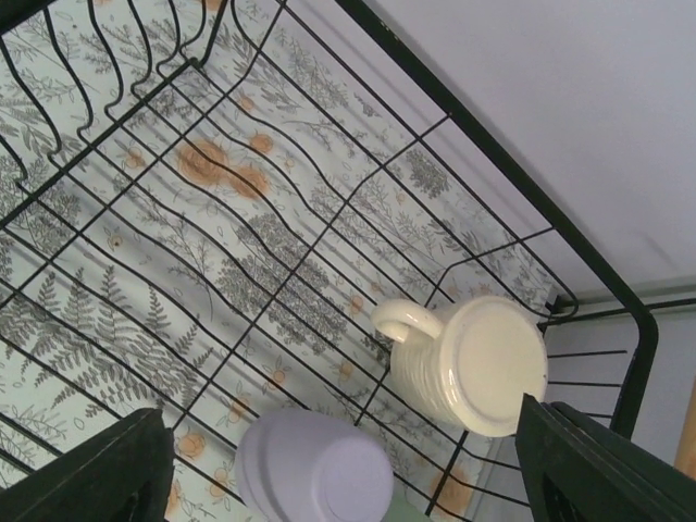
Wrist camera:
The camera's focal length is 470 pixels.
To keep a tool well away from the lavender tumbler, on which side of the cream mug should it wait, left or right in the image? Right.
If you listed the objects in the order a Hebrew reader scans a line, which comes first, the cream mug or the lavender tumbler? The cream mug.
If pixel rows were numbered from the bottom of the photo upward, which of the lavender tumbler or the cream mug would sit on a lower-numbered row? The lavender tumbler.
